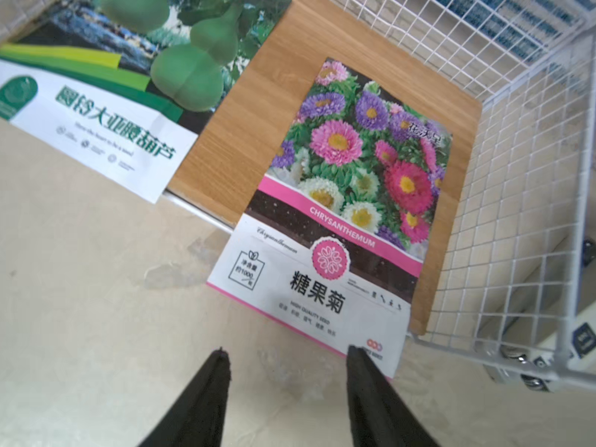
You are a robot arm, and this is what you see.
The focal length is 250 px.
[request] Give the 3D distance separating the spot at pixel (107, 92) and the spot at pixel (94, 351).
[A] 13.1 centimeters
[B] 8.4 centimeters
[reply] A
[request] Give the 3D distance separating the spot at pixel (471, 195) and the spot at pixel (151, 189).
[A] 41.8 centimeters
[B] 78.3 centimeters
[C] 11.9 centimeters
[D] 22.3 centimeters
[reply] D
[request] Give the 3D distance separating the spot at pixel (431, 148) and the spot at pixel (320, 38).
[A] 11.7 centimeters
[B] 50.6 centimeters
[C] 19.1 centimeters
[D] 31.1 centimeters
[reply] A
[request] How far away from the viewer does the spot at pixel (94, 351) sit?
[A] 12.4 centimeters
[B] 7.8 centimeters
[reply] A
